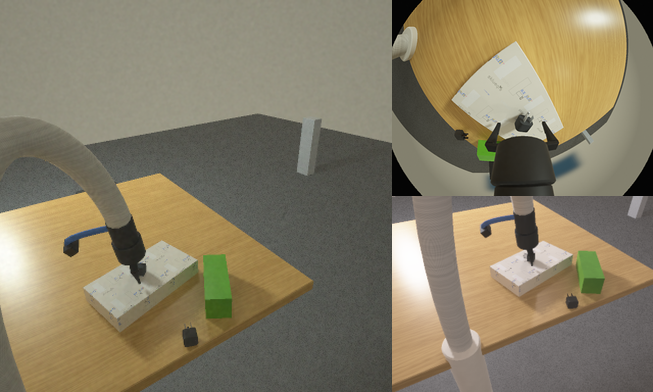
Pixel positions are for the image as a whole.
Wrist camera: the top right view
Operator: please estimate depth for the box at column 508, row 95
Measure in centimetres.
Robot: It's 14.1 cm away.
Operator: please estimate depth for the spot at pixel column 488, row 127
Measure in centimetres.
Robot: It's 17.0 cm away.
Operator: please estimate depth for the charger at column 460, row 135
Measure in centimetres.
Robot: It's 19.6 cm away.
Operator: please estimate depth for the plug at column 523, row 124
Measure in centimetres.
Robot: It's 14.7 cm away.
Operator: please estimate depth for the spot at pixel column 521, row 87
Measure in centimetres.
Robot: It's 13.8 cm away.
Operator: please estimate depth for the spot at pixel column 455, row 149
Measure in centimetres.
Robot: It's 163.4 cm away.
